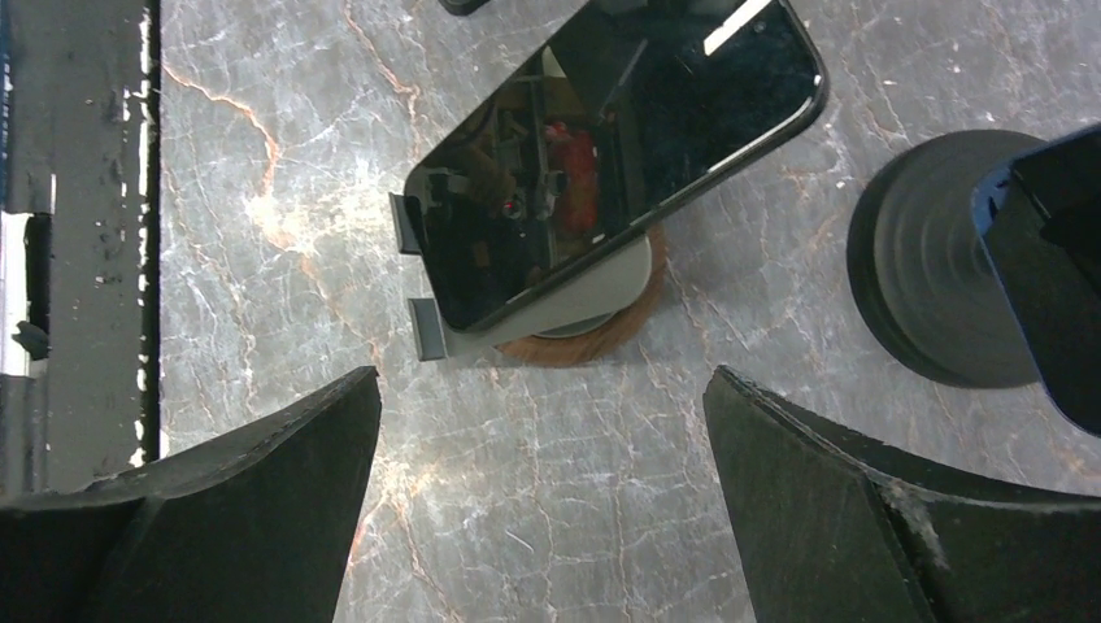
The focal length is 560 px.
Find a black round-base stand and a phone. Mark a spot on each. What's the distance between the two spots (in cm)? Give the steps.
Black round-base stand: at (927, 291), depth: about 22.9 cm
Phone: at (666, 87), depth: about 15.4 cm
Offset in the image plane: about 13.5 cm
Depth offset = 22.9 - 15.4 = 7.5 cm
Distance = sqrt(offset in the image plane^2 + depth offset^2) = sqrt(13.5^2 + 7.5^2) = 15.4 cm
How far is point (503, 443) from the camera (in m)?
0.237
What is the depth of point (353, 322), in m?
0.239
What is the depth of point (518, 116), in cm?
18.6
